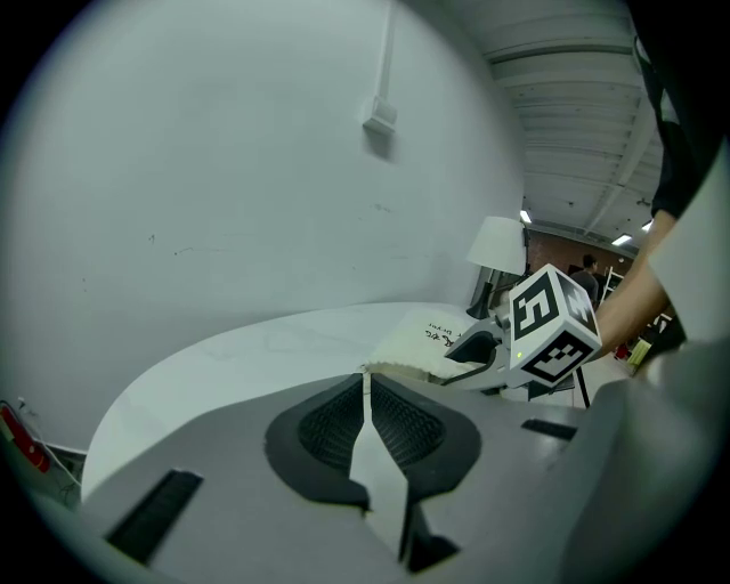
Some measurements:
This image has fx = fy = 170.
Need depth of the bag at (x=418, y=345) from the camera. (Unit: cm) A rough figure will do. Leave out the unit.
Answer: 29
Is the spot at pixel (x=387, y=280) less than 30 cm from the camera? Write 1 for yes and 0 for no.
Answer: 0
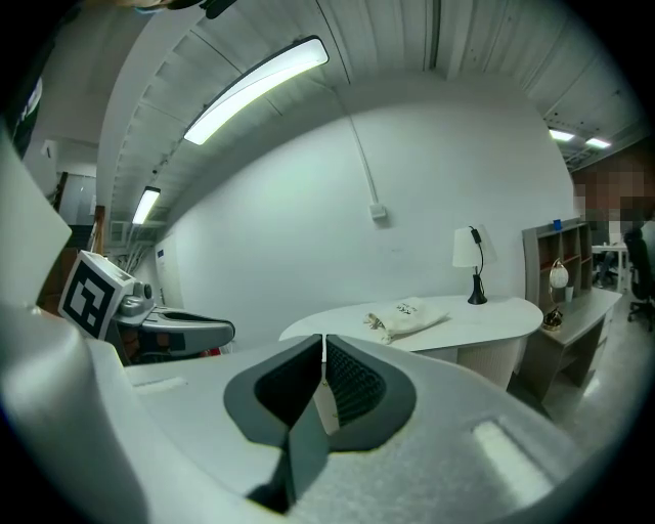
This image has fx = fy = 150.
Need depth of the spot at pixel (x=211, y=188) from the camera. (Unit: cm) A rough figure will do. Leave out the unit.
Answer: 152
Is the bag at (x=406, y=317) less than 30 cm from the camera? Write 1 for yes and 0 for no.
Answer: 0
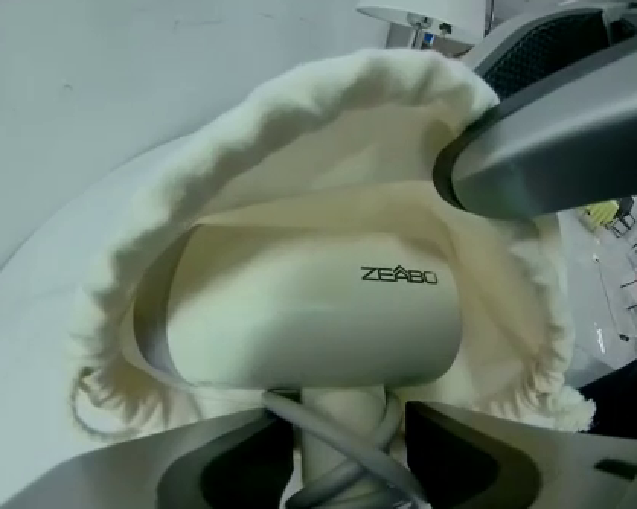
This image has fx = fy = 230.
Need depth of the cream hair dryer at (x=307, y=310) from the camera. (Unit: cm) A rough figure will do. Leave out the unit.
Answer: 7
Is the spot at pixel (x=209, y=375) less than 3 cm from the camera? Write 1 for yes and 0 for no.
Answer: 0
